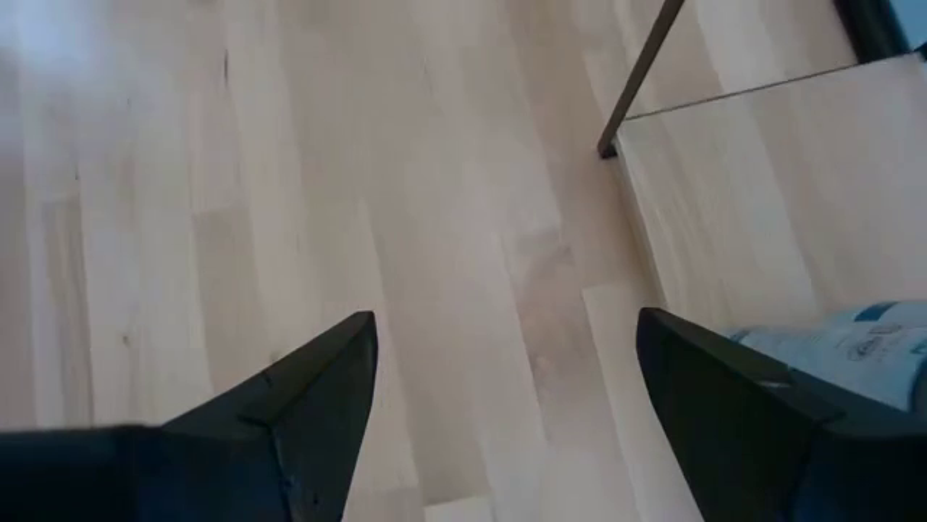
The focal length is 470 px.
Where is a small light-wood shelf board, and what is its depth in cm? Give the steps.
Pixel: (777, 171)
Endpoints: (768, 89), (813, 318)
Apparent size = √((813 − 768)² + (318 − 89)²) = 233 px
Physical size ≈ 14.8 cm
Distance = focal length × physical size / apparent size = 470 × 14.8 / 233 = 29.9 cm
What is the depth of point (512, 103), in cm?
36.3
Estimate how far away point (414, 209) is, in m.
0.36
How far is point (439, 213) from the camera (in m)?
0.35
